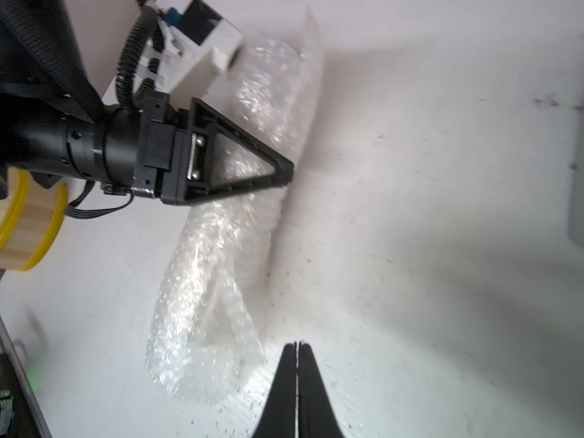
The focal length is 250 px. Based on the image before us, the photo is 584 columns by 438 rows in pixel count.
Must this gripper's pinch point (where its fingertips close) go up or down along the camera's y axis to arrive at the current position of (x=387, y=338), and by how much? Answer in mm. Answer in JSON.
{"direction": "down", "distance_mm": 30}

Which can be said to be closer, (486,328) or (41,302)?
(486,328)

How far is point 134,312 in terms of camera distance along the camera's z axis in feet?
0.96

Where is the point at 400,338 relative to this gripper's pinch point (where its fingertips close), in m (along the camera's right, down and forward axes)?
(0.074, 0.028, 0.075)

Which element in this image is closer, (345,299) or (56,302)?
(345,299)

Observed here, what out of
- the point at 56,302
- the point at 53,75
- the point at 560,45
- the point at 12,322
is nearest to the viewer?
the point at 53,75

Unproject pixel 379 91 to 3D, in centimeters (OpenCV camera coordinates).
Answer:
(8.4, -11.4, 23.3)

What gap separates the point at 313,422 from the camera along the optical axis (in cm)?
6.1

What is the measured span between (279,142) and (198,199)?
0.07 m

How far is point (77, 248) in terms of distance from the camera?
1.279 ft

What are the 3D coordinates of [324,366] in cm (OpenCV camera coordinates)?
(2.5, 10.4, 18.7)

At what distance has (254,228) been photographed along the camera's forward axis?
0.617ft

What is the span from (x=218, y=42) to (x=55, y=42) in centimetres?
10.0

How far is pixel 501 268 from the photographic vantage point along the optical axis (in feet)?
0.52

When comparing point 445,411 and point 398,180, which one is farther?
point 398,180

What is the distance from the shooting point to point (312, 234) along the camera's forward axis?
0.22 metres

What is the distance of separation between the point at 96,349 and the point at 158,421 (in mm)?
133

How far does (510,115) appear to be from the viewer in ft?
0.59

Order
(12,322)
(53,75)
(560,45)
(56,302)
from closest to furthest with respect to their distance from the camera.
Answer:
1. (53,75)
2. (560,45)
3. (56,302)
4. (12,322)

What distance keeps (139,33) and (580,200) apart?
29.7 cm

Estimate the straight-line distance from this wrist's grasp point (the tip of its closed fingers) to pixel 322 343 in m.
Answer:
0.11

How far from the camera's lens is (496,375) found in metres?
0.14

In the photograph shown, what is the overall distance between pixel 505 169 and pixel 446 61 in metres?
0.11

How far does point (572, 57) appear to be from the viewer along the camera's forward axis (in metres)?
0.17

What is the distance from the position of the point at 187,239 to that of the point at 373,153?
169 millimetres

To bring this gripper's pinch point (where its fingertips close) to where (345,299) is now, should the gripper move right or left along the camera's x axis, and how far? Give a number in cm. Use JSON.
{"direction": "right", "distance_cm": 4.0}

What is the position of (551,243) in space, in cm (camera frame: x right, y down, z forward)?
(16.2, 1.4, 15.0)
